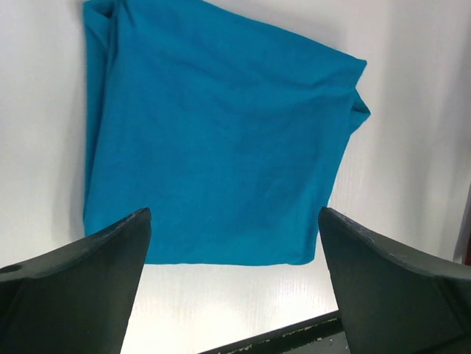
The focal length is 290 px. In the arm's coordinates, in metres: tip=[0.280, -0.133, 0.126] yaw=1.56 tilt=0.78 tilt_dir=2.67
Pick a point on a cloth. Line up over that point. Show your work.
Cloth: pixel (224, 116)
Spot straight below the gripper: (191, 180)
Error right in the image ≈ 0.032 m
Error up in the image ≈ 0.051 m
Image right, in the arm's axes = (cos(yaw), sin(yaw)) = (cos(1.56), sin(1.56)) = (0.011, 1.000)
Image up, in the arm's axes = (-sin(yaw), cos(yaw)) = (-1.000, 0.011)
Move = error right * image right + error up * image up = 0.032 * (0.011, 1.000) + 0.051 * (-1.000, 0.011) = (-0.051, 0.033) m
Goal = tip + move = (0.280, -0.133) + (-0.051, 0.033) = (0.229, -0.100) m
Length of the move = sqrt((-0.051)^2 + 0.033^2) = 0.061 m
Lined up before the move (within 0.02 m)? 0.061 >= 0.02, so no
